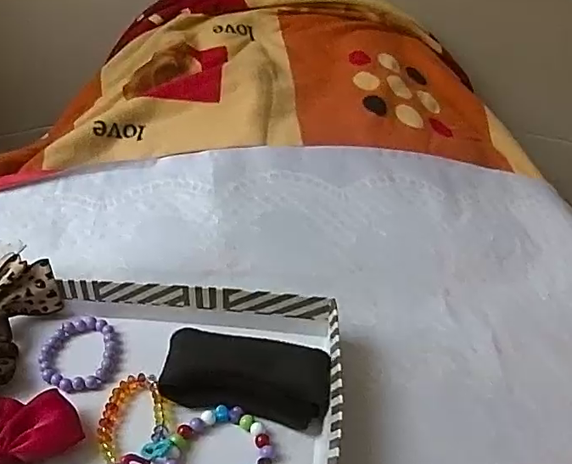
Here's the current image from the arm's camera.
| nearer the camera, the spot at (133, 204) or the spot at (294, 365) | the spot at (294, 365) |
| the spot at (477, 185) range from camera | 0.498 m |
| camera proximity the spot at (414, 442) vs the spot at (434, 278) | the spot at (414, 442) |
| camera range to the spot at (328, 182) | 0.472 m |
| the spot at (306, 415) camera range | 0.308 m |
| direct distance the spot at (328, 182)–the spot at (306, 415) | 0.228 m |
